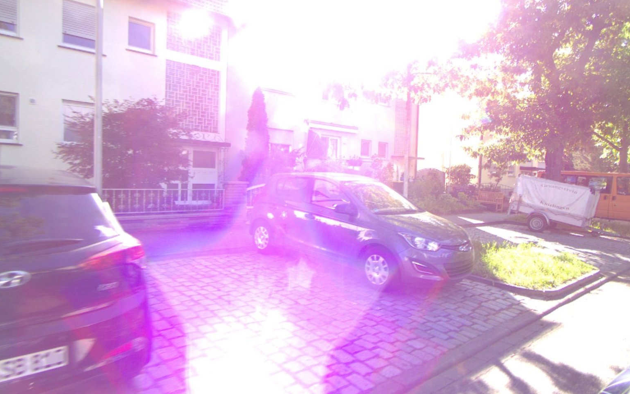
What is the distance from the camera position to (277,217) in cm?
702

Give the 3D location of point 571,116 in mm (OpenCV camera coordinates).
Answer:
(8837, -2680, 14739)

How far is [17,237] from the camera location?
6.87ft

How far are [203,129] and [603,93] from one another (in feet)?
44.1

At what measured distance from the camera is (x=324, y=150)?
1711cm

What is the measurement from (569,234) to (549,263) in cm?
619

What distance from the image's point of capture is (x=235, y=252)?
717 cm

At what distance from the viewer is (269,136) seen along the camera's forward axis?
13820 mm

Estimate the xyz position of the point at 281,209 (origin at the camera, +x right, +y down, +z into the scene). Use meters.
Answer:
(-0.59, 0.21, 6.94)

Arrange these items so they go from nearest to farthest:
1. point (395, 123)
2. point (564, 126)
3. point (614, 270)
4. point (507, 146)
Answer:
1. point (614, 270)
2. point (564, 126)
3. point (507, 146)
4. point (395, 123)

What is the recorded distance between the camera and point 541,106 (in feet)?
48.7

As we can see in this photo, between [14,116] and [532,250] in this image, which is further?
[14,116]

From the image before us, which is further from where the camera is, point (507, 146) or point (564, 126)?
point (507, 146)

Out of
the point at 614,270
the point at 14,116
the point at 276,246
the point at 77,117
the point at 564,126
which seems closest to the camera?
the point at 276,246

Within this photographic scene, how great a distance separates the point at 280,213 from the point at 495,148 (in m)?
12.0

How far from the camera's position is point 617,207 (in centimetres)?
1566

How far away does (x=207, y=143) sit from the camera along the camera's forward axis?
1362 centimetres

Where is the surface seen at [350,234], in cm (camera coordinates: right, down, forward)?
(49, 52, 590)

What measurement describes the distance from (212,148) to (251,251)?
8.27 meters

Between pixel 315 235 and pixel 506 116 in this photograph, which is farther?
pixel 506 116

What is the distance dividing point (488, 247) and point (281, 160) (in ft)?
29.0

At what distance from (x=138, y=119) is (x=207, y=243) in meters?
3.74

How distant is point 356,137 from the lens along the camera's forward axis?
2011 centimetres
